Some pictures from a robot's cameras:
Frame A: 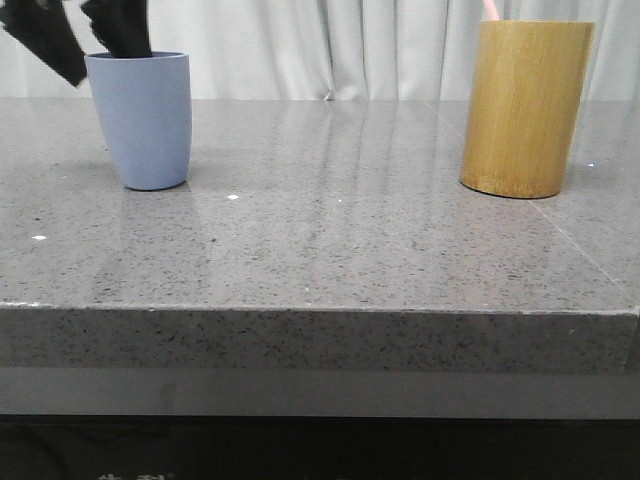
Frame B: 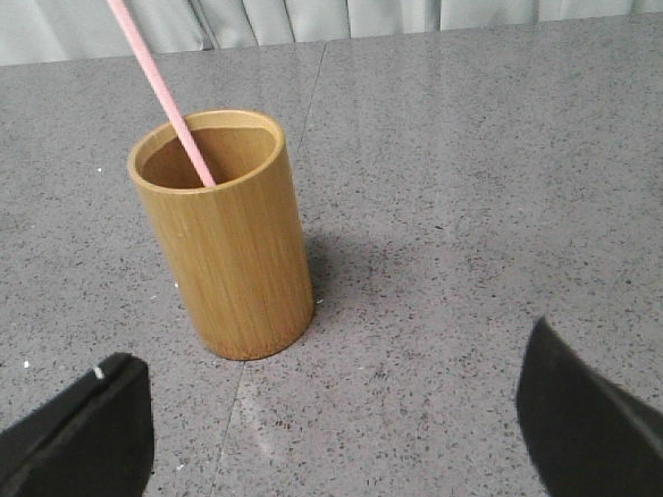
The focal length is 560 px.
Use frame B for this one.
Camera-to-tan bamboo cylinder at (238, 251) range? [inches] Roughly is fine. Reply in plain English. 11 inches.
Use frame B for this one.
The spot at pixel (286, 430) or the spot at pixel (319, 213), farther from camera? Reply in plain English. The spot at pixel (319, 213) is the farther one.
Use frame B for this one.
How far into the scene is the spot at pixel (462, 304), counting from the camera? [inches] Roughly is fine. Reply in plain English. Approximately 14 inches.
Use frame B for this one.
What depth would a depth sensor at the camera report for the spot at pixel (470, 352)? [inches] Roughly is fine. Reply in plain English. The camera is 13 inches from the spot at pixel (470, 352).
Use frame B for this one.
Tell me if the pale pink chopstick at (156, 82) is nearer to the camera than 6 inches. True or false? false
